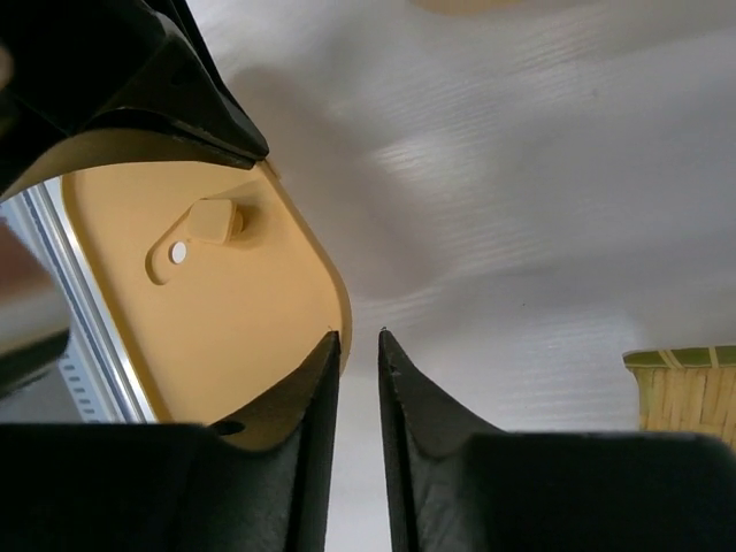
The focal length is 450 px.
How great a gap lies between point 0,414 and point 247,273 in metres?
0.45

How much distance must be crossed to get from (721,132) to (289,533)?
0.594 ft

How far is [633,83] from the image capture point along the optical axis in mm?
159

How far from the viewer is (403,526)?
59mm

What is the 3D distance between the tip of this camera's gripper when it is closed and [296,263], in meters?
0.04

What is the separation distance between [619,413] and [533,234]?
3.49 inches

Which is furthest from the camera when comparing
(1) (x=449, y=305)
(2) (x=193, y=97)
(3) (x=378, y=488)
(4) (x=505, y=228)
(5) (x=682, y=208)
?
(3) (x=378, y=488)

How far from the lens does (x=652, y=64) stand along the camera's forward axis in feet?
0.51

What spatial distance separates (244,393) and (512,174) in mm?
143

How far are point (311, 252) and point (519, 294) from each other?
9.5cm

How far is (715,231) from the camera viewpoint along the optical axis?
0.530 ft

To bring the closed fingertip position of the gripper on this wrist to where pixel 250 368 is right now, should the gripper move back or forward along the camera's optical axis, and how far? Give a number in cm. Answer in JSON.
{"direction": "forward", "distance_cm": 3.5}

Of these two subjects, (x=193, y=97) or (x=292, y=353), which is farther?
(x=292, y=353)

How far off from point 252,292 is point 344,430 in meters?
0.13

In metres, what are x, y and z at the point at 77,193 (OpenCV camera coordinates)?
(-0.145, -0.043, 0.223)

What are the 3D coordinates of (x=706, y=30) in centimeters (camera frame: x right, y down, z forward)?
(11.1, -8.2, 14.6)

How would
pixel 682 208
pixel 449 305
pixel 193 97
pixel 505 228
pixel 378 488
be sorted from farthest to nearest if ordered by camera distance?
pixel 378 488 > pixel 449 305 > pixel 505 228 > pixel 682 208 > pixel 193 97

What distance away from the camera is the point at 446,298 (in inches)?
8.49

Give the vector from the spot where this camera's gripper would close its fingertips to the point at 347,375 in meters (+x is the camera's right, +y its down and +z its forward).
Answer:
(-0.008, 0.034, 0.108)

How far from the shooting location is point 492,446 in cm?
3.3

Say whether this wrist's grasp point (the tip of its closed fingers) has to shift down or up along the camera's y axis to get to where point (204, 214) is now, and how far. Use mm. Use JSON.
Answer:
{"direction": "up", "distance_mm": 46}

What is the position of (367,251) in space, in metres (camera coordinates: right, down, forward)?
(0.000, -0.014, 0.227)

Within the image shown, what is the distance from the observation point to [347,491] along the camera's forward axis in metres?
0.29

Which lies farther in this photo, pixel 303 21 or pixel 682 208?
pixel 303 21

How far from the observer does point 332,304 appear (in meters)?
0.17

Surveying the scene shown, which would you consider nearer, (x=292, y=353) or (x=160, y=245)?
(x=292, y=353)

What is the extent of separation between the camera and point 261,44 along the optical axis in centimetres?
21.7
